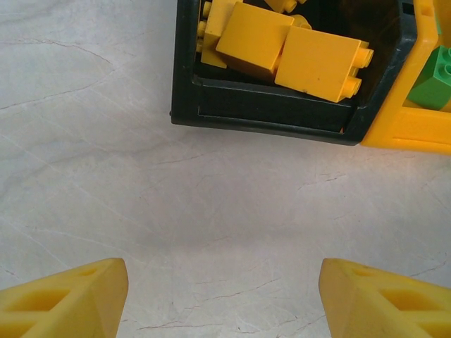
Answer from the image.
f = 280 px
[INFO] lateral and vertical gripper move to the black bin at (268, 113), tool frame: 1.1in to the right, then 1.2in up.
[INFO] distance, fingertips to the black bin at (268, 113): 4.0in.
